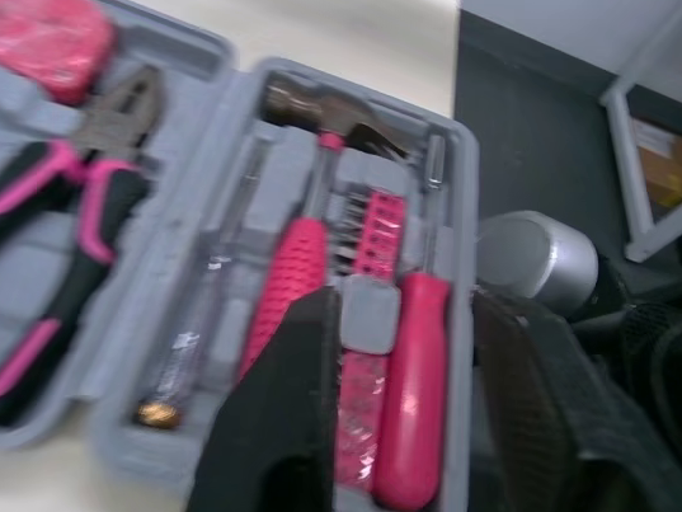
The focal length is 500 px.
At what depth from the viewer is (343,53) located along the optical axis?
30.8 centimetres

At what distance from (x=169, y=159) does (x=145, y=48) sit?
0.07 meters

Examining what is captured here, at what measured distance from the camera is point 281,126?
0.791 feet

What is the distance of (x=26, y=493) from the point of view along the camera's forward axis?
151 millimetres

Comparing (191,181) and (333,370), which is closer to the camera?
(333,370)

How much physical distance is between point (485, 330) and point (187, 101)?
0.615 ft

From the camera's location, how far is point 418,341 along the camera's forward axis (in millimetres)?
187

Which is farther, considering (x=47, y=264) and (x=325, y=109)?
(x=325, y=109)

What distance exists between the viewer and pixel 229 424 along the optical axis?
63 mm

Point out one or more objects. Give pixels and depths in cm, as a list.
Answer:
- pink screwdriver (413, 379): 17.8 cm
- pink bit holder (363, 386): 17.8 cm

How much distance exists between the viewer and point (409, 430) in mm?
167

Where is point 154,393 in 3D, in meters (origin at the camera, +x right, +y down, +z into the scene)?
(-0.059, 0.043, 0.160)

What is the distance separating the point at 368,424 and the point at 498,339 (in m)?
0.10

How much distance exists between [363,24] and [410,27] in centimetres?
3.7

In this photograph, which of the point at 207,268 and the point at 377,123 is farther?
the point at 377,123

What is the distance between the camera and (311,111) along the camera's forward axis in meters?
0.24

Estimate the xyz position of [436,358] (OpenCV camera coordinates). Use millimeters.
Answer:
(36, 39, 185)

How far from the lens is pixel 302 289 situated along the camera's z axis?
0.621ft
